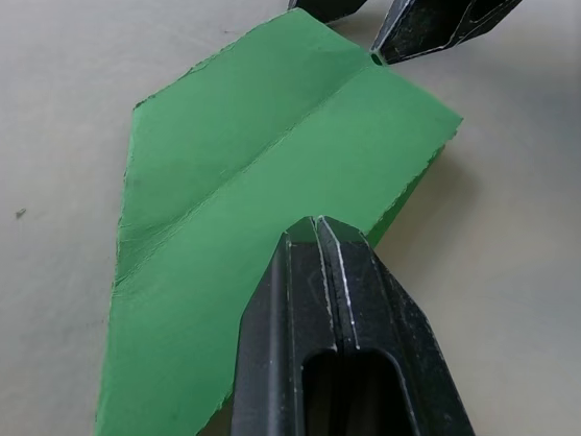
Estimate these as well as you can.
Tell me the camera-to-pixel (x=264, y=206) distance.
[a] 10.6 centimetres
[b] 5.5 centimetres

a

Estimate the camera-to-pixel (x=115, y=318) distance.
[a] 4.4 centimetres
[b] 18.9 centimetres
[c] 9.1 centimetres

c

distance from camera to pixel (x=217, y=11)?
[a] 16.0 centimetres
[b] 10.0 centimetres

a

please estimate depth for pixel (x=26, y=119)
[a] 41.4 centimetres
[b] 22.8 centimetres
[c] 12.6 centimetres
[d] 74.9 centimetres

c

